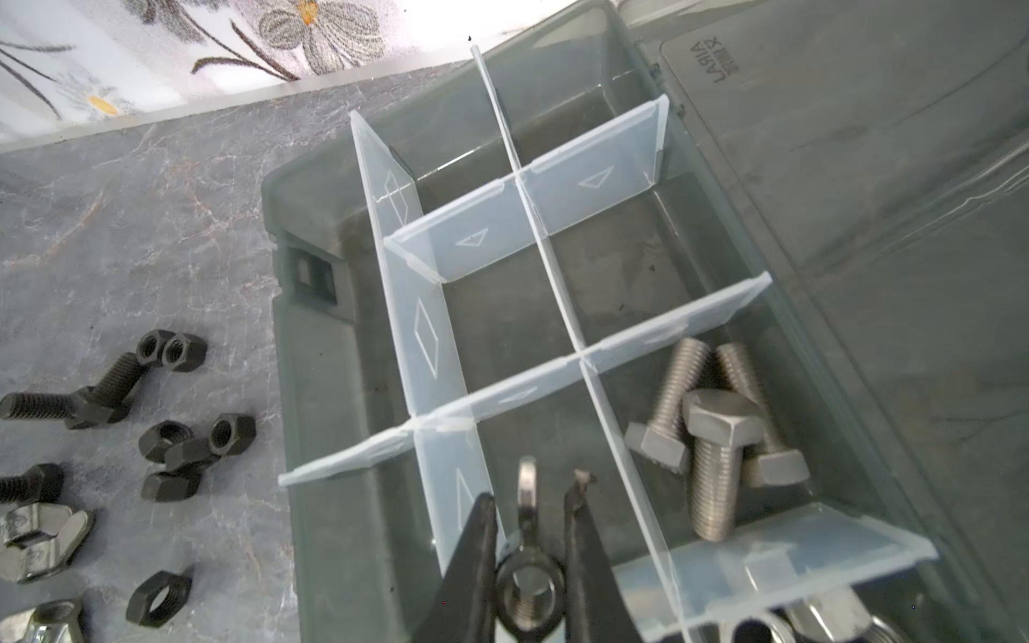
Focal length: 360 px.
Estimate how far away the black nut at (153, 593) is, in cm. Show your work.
Actual span ≈ 2.3 cm
Edges: (142, 582), (174, 614)
Apparent span = √((174 - 142)² + (614 - 582)²) = 45 px
Depth = focal length · actual span / apparent span = 360 · 2.3 / 45 = 18.4 cm
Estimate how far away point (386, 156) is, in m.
0.19
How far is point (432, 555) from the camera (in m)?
0.17
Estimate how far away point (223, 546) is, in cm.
20.2
